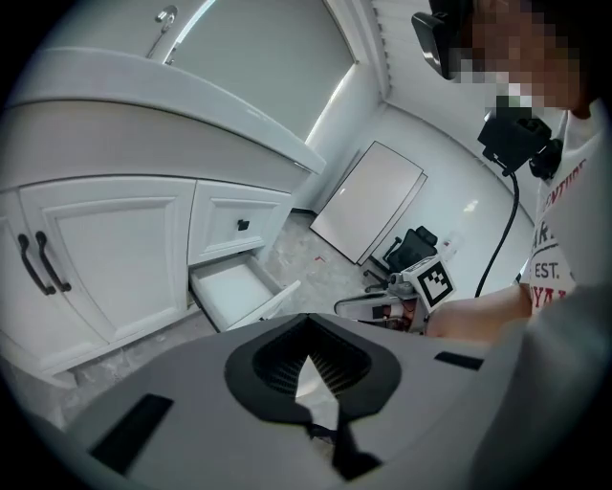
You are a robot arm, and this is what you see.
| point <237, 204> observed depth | 325 mm |
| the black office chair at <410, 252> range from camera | 1802 mm |
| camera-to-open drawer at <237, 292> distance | 488 mm |
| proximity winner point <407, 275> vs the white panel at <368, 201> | point <407, 275> |
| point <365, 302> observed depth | 205 mm |
